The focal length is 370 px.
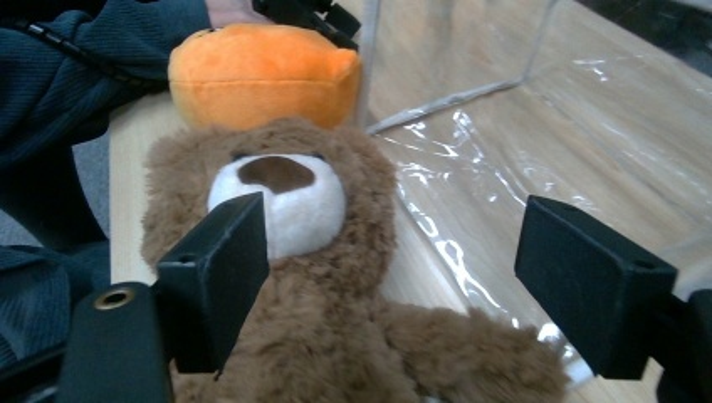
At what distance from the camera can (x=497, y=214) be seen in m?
0.288

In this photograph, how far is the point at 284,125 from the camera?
0.667ft

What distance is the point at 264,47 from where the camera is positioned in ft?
0.823

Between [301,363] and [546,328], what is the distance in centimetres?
17.5

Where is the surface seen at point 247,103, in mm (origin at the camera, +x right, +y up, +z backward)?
(-74, 67, -249)

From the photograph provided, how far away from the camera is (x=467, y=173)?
31.4 centimetres

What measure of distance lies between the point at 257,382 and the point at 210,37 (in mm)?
233

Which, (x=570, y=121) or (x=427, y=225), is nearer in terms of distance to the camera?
(x=427, y=225)

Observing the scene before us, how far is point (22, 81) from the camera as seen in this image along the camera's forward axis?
0.969ft

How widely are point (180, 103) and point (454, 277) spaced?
0.231 m

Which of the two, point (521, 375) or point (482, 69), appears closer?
point (521, 375)

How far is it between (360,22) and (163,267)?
0.481 metres

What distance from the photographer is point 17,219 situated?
0.419 metres

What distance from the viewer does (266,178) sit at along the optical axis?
0.526ft

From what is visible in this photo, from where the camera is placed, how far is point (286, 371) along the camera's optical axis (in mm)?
130

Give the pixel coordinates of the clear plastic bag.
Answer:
[469,168]

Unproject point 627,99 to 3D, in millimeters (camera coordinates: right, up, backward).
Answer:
(278, 103, -370)

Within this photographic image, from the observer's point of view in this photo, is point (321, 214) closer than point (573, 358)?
Yes
